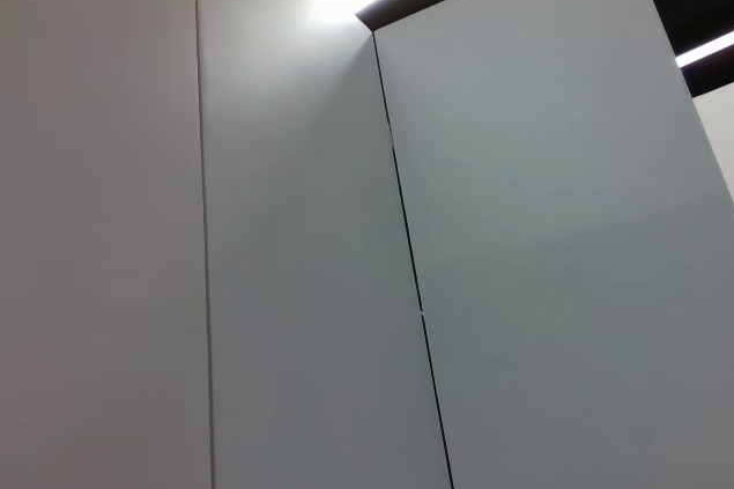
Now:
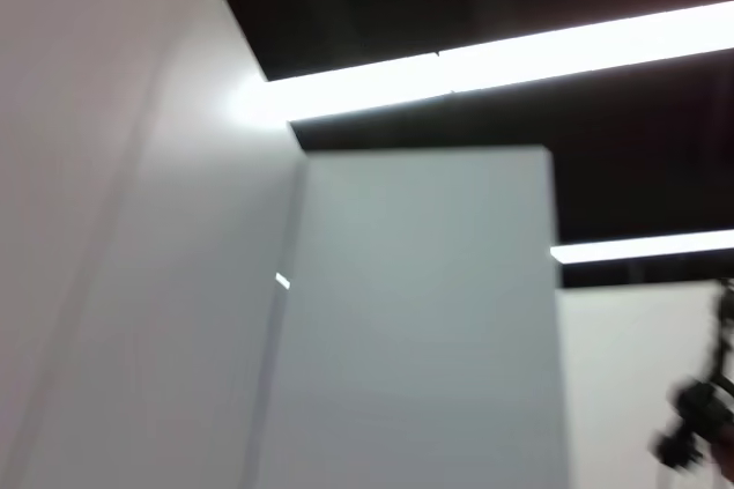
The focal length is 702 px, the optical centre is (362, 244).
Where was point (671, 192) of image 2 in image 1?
out of view
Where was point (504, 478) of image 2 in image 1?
[653, 269]
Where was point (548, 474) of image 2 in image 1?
[699, 253]
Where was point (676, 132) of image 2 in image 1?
out of view
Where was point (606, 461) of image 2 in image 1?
out of view
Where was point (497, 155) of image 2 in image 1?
out of view
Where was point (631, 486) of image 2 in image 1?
out of view
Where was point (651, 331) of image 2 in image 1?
out of view
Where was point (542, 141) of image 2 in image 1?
out of view
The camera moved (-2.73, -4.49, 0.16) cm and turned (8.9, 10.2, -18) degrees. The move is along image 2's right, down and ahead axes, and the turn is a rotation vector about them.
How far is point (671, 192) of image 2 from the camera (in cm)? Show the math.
Same point in image 1: out of view, so can't triangulate
Depth ~ 341.0 cm
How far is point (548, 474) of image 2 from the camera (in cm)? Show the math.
Same point in image 1: (699, 253)
Lens distortion: small
Without the rotation = (699, 253) rotated by (-8.9, -10.2, 18) degrees = (529, 439)
Disparity in y = 439 - 474 = -35 px
Pixels from centre = 439 - 244 = 195 px
Depth = (focal length * move down - pixels from centre * move ahead) / disparity = (702 * (-4.49) - 195 * 0.16) / (-35) = (-3151.98 - 31.2) / (-35) = -3183.18 / (-35) = 90.9 cm
